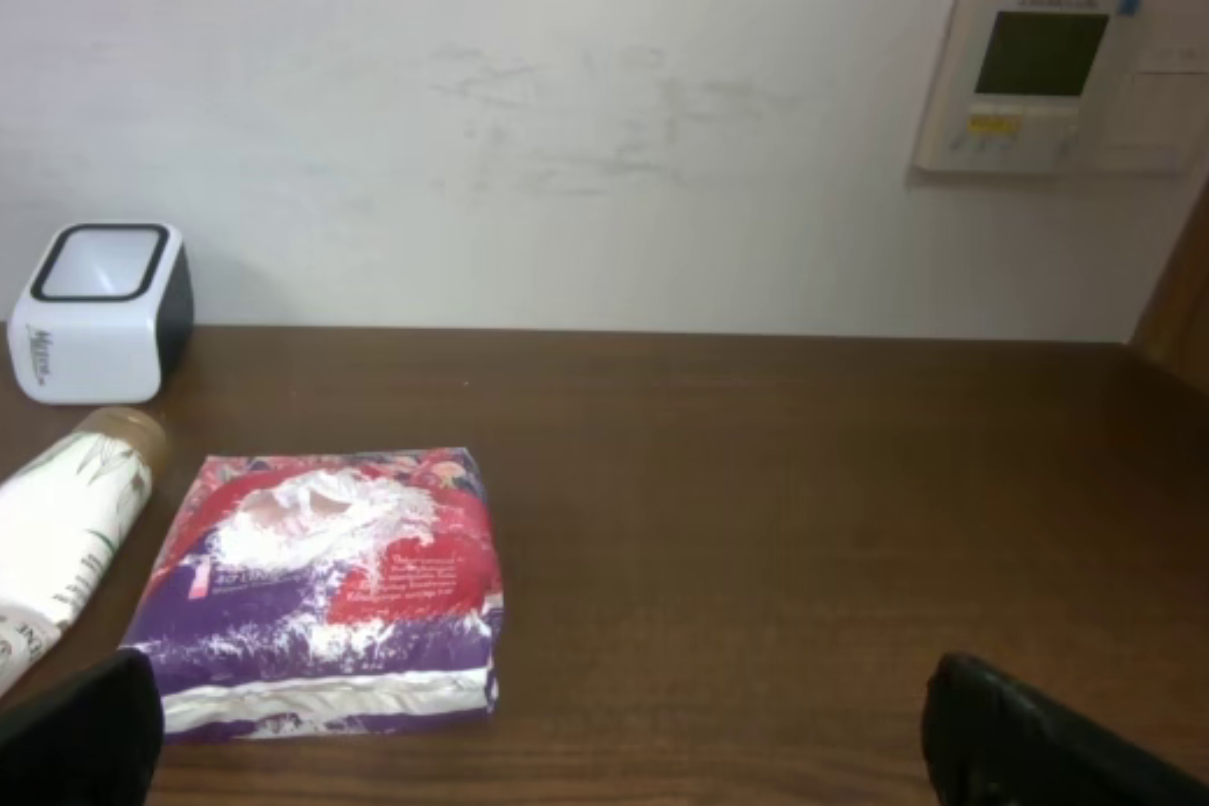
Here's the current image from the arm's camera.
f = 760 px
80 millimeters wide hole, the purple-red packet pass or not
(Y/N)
N.
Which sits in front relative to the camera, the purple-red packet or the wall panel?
purple-red packet
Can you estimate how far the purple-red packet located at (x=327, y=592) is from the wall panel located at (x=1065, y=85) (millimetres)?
625
